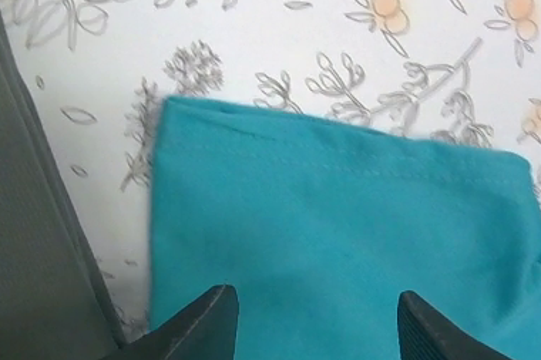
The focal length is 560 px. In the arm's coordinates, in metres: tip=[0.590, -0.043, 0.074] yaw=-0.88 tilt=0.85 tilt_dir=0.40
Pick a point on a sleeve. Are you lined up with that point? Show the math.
Sleeve: at (329, 214)
Where the gripper would land if it went straight down: (270, 273)
Error right in the image: about 0.022 m
Error up in the image: about 0.020 m
Image right, in the arm's axes = (cos(yaw), sin(yaw)) = (cos(-0.88), sin(-0.88)) = (0.637, -0.771)
Image up, in the arm's axes = (-sin(yaw), cos(yaw)) = (0.771, 0.637)
Move = error right * image right + error up * image up = 0.022 * (0.637, -0.771) + 0.020 * (0.771, 0.637) = (0.029, -0.004) m
Goal = tip + move = (0.590, -0.043) + (0.029, -0.004) = (0.619, -0.047) m
Distance to move = sqrt(0.029^2 + (-0.004)^2) = 0.029 m
Lined up (within 0.02 m)? 0.029 >= 0.02, so no
